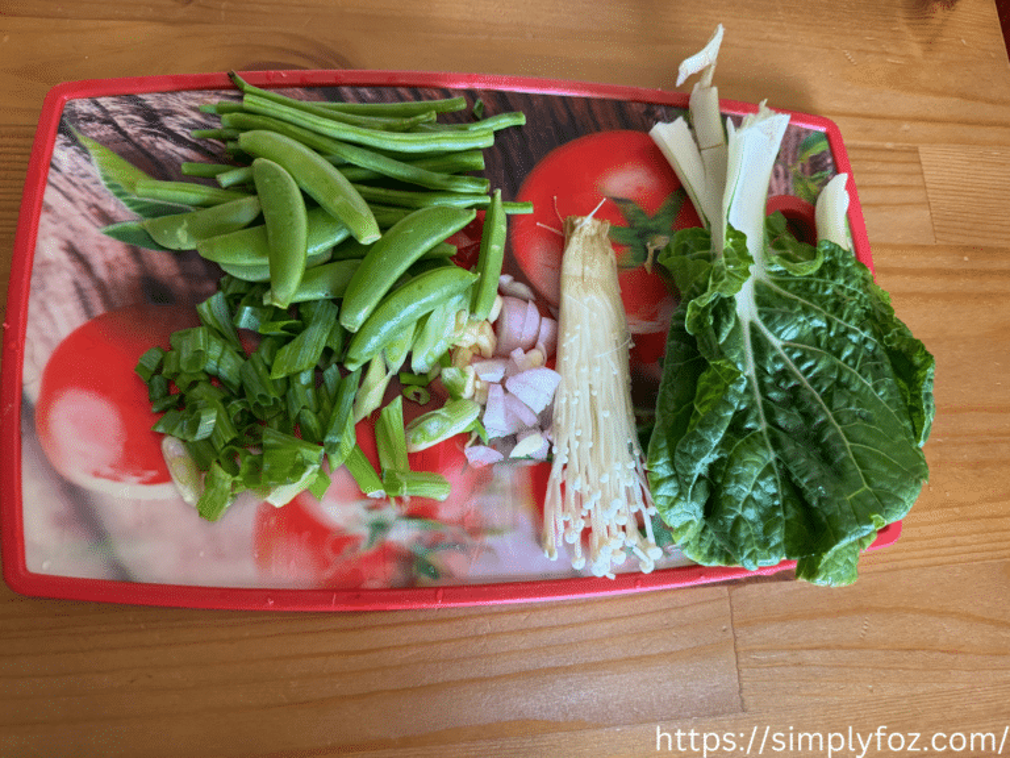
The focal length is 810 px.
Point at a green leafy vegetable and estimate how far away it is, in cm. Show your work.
Location: (779, 373)
Edge pixels: (720, 33), (814, 582)
Size in pixels = sqrt((814 - 720)^2 + (582 - 33)^2) = 557 px
Real size: about 22.3 cm
Distance = focal length * real size / size in pixels = 810 * 22.3 / 557 = 32.4 cm
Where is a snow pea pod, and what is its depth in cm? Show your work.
Location: (259, 248)
Edge pixels: (199, 253), (347, 229)
Size in pixels = sqrt((347 - 199)^2 + (253 - 229)^2) = 150 px
Real size: about 5.9 cm
Distance = focal length * real size / size in pixels = 810 * 5.9 / 150 = 31.9 cm
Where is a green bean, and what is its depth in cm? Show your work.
Location: (363, 155)
Edge pixels: (224, 121), (487, 187)
Size in pixels = sqrt((487 - 224)^2 + (187 - 121)^2) = 271 px
Real size: about 11.5 cm
Distance = focal length * real size / size in pixels = 810 * 11.5 / 271 = 34.4 cm
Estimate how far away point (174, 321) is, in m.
0.338
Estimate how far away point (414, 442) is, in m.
0.334
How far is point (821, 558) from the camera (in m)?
0.305
